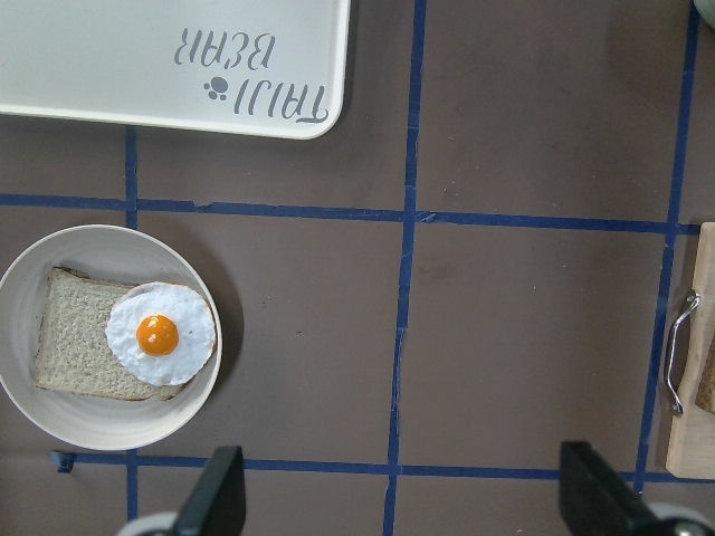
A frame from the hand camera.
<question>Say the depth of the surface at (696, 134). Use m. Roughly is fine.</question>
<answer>0.45</answer>
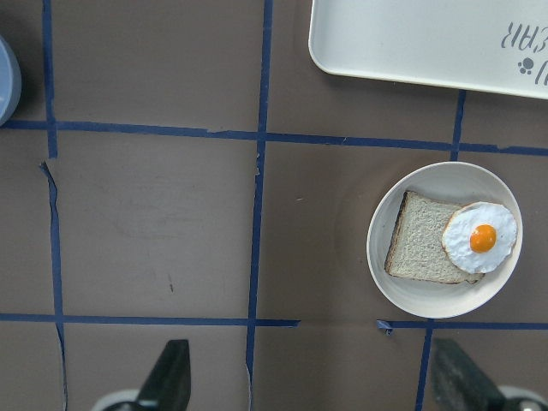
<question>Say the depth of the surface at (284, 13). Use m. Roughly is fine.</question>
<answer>0.45</answer>
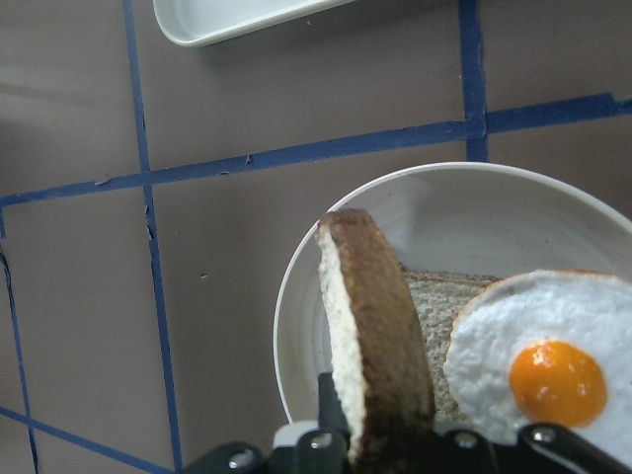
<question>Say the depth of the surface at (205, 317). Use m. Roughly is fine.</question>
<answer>0.33</answer>
